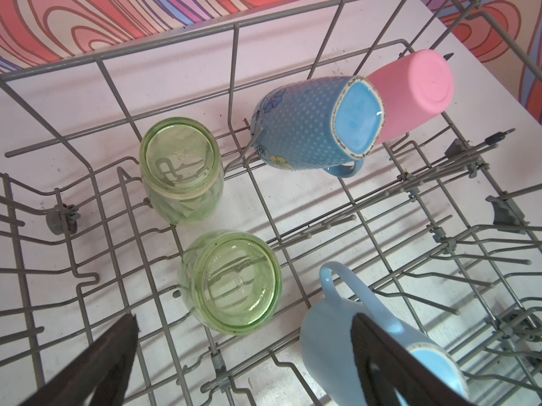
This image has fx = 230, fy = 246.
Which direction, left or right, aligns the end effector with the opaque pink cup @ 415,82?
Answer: right
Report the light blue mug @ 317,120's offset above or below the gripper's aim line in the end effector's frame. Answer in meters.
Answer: up 0.061 meters
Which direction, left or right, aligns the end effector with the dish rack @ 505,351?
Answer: right
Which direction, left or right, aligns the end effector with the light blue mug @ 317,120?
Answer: right
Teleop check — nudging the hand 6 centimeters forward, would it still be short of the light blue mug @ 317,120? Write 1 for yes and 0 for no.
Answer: 1
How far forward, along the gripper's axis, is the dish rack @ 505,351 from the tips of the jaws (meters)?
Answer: about 0.096 meters
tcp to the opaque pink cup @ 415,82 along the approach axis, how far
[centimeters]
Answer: about 16.9 centimeters
